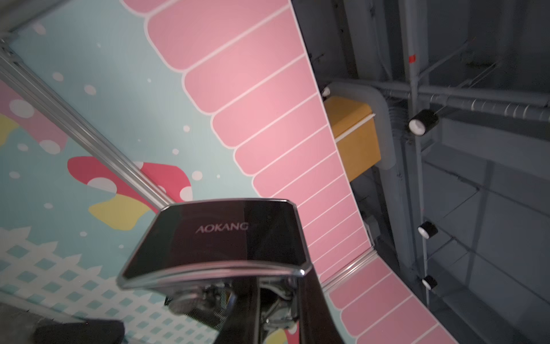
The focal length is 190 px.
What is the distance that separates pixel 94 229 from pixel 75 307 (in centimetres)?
25.8

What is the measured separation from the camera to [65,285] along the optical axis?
20.79 inches

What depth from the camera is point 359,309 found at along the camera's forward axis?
2.799 ft

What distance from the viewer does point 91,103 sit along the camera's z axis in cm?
40.7

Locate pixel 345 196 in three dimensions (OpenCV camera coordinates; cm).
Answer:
(27.8, 10.7, 76.8)

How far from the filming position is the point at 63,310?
0.55m

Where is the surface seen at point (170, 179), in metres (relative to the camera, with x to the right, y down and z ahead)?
(-0.287, 0.030, 0.522)

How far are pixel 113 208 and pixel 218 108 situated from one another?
36.7 centimetres

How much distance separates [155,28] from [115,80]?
0.13m

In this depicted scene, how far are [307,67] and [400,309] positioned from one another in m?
0.96

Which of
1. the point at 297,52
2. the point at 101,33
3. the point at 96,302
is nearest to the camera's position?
the point at 101,33

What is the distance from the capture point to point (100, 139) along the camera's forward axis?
1.419 ft

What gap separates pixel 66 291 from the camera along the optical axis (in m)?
0.53

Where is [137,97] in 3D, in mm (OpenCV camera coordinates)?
(-308, -148, 427)

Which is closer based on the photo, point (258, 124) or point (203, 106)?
point (203, 106)

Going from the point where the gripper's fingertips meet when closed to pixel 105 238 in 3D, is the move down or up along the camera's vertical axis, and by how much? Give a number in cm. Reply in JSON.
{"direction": "down", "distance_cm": 13.0}

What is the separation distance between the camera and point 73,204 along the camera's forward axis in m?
0.47

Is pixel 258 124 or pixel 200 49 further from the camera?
pixel 258 124

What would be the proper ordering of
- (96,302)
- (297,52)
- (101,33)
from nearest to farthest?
1. (101,33)
2. (297,52)
3. (96,302)

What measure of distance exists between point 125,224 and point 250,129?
422mm

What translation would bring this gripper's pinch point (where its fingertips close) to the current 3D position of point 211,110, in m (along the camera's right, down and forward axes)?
(-0.164, -0.187, 0.391)

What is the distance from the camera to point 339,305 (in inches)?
34.95

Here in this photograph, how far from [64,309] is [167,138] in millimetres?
562

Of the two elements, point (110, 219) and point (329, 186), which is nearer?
point (110, 219)

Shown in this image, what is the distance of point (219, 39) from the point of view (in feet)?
1.42

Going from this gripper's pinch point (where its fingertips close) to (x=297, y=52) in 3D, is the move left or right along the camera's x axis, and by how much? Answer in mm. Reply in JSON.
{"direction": "right", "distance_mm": 55}

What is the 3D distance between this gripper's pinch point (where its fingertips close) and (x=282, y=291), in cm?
2.4
